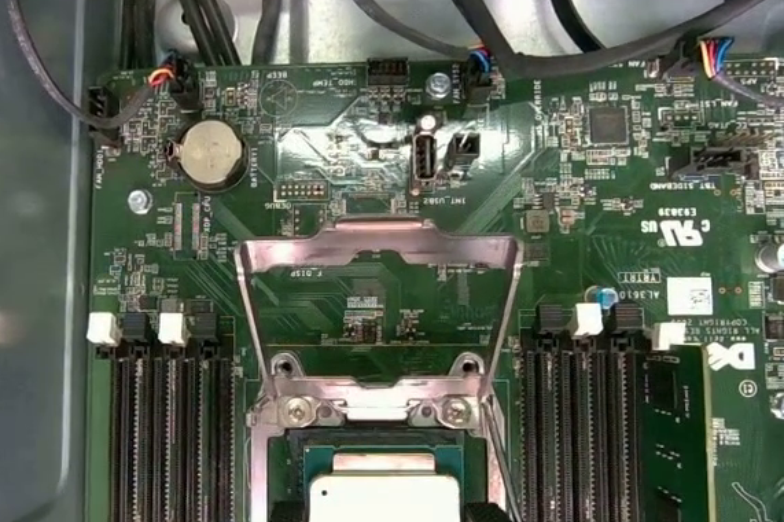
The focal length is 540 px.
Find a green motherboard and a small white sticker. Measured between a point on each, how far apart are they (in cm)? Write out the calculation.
Green motherboard: at (633, 180), depth: about 16.5 cm
Small white sticker: at (691, 294), depth: about 16.2 cm
Gap in the image plane: about 3.8 cm
Depth gap = 16.5 - 16.2 = 0.3 cm
Total distance = sqrt(gap in the image plane^2 + depth gap^2) = sqrt(3.8^2 + 0.3^2) = 3.8 cm
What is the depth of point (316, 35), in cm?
18.8
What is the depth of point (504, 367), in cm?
16.3
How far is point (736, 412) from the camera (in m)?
0.159
